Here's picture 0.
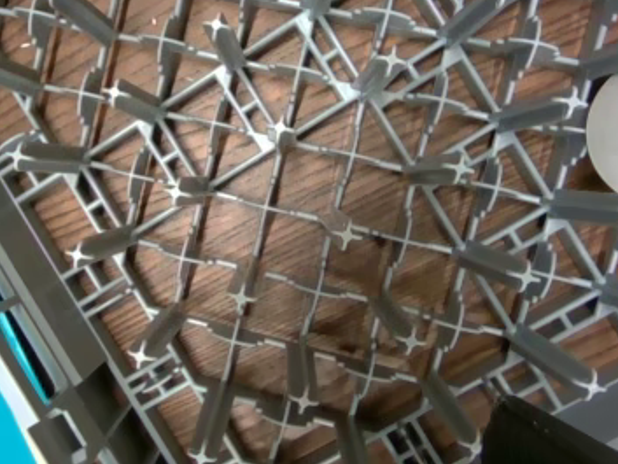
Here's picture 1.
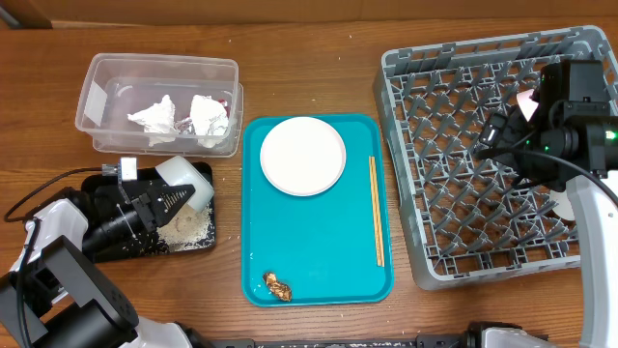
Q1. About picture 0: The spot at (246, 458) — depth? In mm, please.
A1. It's roughly 338 mm from the lens.

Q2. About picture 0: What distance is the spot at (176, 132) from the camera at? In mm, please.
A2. Looks like 318 mm.

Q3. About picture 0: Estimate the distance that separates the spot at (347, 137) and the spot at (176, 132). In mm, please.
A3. The distance is about 97 mm.

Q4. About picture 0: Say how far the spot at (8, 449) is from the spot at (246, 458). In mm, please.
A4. ~152 mm

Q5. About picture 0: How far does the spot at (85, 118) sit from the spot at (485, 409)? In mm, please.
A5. ~280 mm

